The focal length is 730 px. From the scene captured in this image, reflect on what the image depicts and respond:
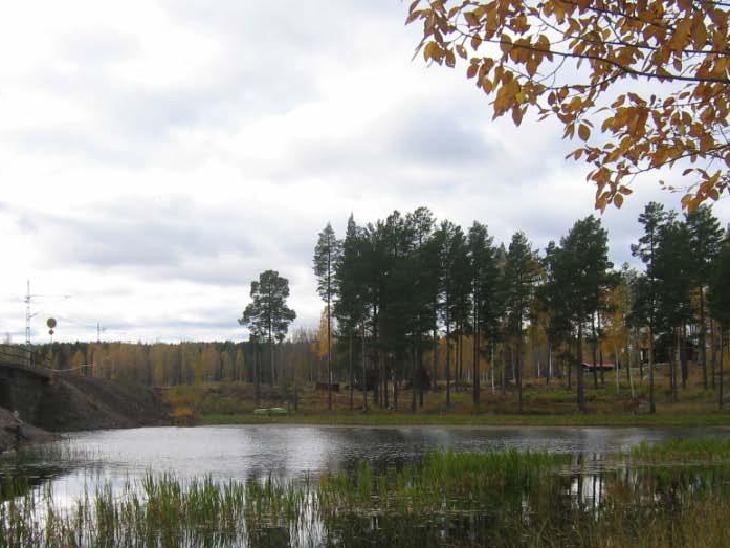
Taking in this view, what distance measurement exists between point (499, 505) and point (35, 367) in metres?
51.4

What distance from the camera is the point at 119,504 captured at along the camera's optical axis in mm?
14634

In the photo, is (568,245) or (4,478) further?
(568,245)

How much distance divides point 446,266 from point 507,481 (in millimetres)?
53473

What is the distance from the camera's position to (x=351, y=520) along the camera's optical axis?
14539 mm

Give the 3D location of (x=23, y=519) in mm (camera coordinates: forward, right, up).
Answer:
(12425, -5893, -4230)

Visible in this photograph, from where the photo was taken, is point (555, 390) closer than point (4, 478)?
No

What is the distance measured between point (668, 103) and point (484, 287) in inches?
2483

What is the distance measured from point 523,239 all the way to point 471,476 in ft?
178

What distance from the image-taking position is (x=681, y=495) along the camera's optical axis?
51.2 ft

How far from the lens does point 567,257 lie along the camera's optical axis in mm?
62444

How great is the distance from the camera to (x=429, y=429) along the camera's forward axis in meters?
49.7

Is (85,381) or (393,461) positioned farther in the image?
(85,381)

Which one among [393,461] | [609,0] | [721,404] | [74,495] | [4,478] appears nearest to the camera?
[609,0]

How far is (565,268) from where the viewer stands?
61995mm

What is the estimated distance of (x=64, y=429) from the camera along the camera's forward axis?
56.1 meters

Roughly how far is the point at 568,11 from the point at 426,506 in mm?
11883

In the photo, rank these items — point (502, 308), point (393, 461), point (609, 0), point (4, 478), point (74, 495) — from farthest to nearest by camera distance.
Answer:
point (502, 308), point (393, 461), point (4, 478), point (74, 495), point (609, 0)

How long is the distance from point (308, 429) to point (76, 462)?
27112 millimetres

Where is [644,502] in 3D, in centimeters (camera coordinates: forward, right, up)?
(1569, 589, -482)

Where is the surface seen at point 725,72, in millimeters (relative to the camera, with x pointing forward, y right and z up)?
(6200, 2989, 1670)

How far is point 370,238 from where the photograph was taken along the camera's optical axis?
242 ft

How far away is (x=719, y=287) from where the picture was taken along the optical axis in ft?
196
